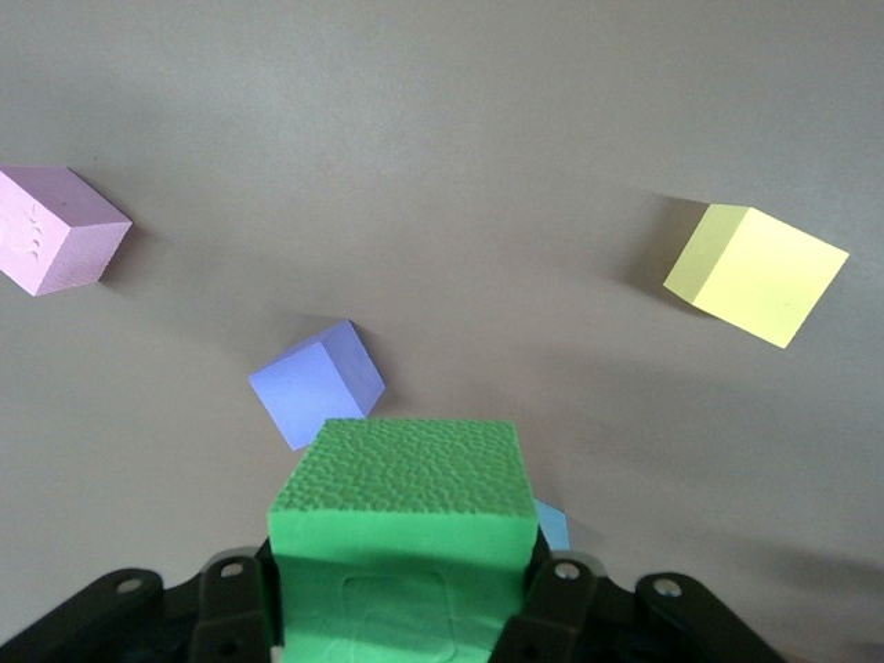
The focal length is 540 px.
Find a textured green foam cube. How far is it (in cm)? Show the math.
Location: (404, 518)
Endpoints: (271, 540), (533, 540)
Size in pixels = 533 - 271 = 262 px
Actual size ~ 5.8 cm
Distance = focal length * actual size / size in pixels = 540 * 5.8 / 262 = 12.0 cm
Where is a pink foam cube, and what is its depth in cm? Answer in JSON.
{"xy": [62, 234], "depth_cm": 34.5}
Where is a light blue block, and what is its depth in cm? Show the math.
Location: (323, 379)
Endpoints: (270, 413), (371, 359)
Size in pixels = sqrt((371 - 270)**2 + (413 - 359)**2) = 115 px
Actual size ~ 8.1 cm
Distance = focal length * actual size / size in pixels = 540 * 8.1 / 115 = 38.0 cm
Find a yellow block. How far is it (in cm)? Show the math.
Location: (756, 272)
Endpoints: (691, 239), (815, 301)
Size in pixels = sqrt((815 - 691)**2 + (301 - 239)**2) = 139 px
Actual size ~ 7.9 cm
Distance = focal length * actual size / size in pixels = 540 * 7.9 / 139 = 30.7 cm
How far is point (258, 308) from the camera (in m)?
0.406
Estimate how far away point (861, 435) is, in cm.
37.5
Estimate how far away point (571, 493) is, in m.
0.416
